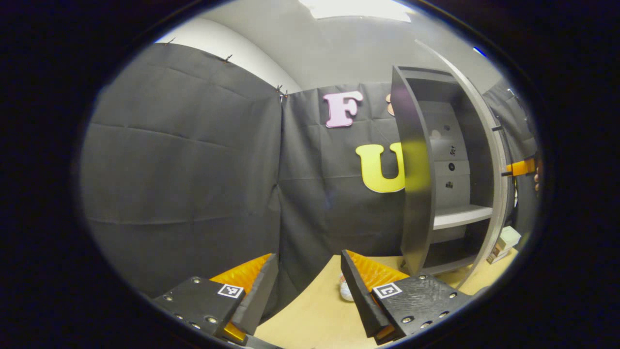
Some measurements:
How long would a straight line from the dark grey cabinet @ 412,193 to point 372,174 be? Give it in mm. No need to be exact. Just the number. 362
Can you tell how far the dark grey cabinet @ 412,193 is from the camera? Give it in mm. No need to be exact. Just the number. 533
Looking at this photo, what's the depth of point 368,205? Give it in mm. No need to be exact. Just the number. 885
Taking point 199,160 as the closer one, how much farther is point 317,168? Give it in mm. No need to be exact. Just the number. 446
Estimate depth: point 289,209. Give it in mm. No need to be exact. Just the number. 1037
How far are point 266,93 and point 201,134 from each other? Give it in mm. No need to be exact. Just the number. 688
